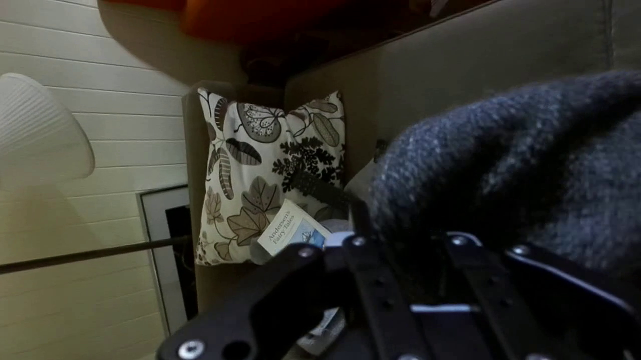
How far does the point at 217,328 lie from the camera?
8.7 cm

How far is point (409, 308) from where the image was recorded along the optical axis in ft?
0.288

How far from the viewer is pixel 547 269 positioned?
0.359ft

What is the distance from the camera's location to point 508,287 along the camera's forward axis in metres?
0.095

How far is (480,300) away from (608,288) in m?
0.040

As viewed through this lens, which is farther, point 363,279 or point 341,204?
point 341,204

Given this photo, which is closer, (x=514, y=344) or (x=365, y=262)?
(x=514, y=344)

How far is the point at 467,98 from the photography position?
2.259ft

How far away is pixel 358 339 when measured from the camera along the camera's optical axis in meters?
0.086

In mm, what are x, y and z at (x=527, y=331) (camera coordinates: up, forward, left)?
(-31, 77, -43)

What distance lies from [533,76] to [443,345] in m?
0.638

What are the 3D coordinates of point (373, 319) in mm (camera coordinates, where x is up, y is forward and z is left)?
(-31, 83, -11)

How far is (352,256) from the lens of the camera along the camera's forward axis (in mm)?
117

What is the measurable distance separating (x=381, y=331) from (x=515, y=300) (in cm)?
3.7

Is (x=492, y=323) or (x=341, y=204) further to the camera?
(x=341, y=204)

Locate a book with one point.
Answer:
[288,230]

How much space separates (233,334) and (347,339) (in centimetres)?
2.7

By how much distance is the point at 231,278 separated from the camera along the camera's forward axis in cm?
99.6
